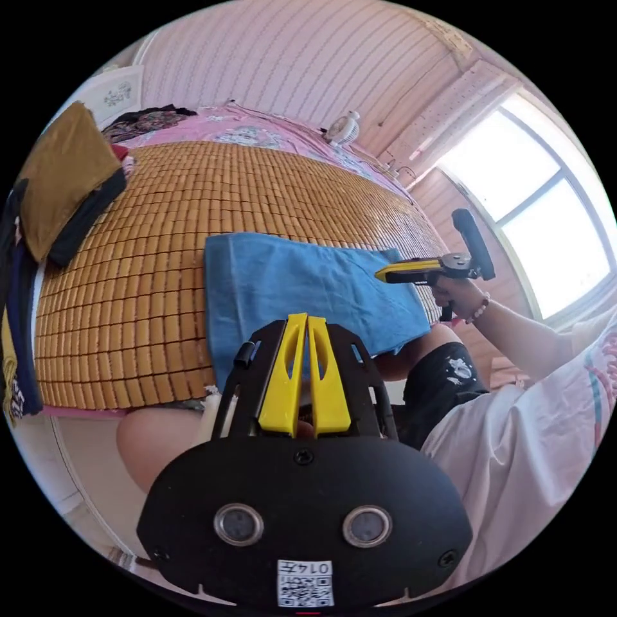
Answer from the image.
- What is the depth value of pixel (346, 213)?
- Roughly 23 inches from the viewpoint.
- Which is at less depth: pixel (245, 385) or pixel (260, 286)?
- Pixel (245, 385) is closer to the camera.
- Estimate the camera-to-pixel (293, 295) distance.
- Around 14 inches.
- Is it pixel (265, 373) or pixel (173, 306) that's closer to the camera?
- That's pixel (265, 373).
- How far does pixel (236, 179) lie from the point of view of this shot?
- Roughly 17 inches from the viewpoint.
